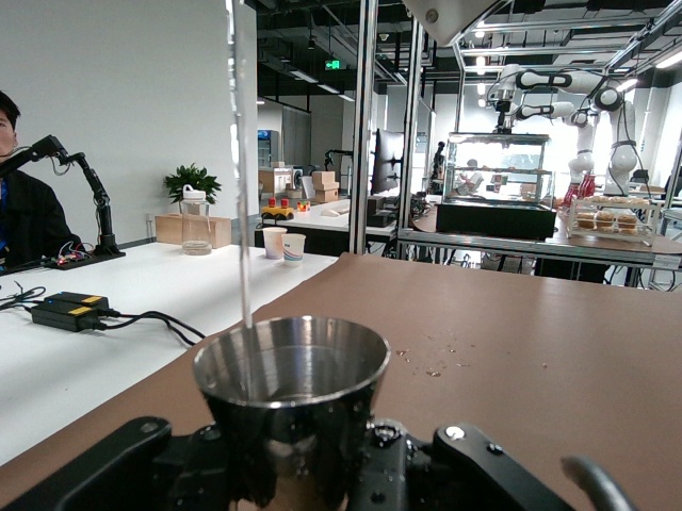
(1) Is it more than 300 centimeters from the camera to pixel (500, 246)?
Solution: no
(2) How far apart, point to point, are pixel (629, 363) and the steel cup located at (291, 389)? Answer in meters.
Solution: 0.710 meters
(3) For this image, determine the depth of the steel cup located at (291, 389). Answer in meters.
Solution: 0.118 meters
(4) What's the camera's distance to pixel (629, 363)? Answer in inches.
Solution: 25.3 inches
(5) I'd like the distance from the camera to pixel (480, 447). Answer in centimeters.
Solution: 9.8 centimeters
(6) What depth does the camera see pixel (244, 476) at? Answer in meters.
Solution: 0.097 meters
